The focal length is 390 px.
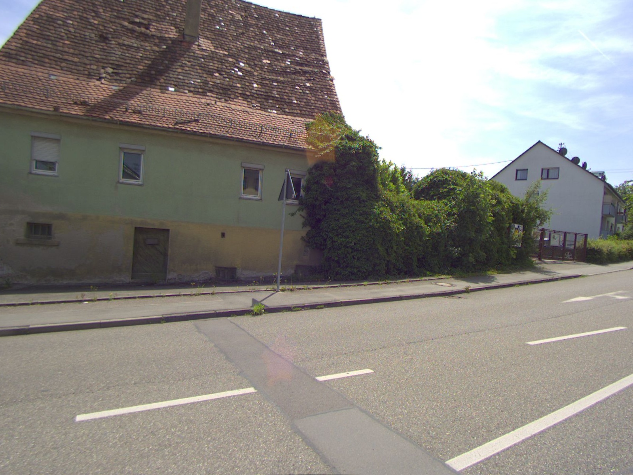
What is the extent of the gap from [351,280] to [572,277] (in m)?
10.6

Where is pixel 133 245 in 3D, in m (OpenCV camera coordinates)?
(-5.99, 0.26, 12.71)

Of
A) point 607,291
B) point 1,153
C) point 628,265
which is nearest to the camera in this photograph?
point 1,153

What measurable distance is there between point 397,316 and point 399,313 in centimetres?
40

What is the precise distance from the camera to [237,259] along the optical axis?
44.7ft

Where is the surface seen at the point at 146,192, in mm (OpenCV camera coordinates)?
(-5501, -1402, 12621)

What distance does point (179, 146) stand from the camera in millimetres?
12924

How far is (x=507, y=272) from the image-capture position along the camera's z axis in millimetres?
16049

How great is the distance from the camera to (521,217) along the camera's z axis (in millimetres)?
18959

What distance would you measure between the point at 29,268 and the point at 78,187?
8.88ft

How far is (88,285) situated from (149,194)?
10.7ft

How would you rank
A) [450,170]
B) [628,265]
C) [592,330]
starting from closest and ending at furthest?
[592,330], [450,170], [628,265]

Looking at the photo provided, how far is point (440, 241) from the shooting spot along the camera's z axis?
1556cm

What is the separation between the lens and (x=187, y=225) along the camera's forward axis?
12973 mm

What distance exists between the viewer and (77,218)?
11945 mm

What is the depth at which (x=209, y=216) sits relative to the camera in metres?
13.3

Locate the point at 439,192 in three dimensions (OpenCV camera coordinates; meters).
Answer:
(5.58, -1.97, 17.69)

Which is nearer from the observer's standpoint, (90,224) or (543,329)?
(543,329)

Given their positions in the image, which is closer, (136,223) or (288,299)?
(288,299)

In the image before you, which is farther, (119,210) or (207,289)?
(119,210)

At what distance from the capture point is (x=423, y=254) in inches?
593

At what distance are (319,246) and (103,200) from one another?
7219mm

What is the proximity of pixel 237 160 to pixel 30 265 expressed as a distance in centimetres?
699
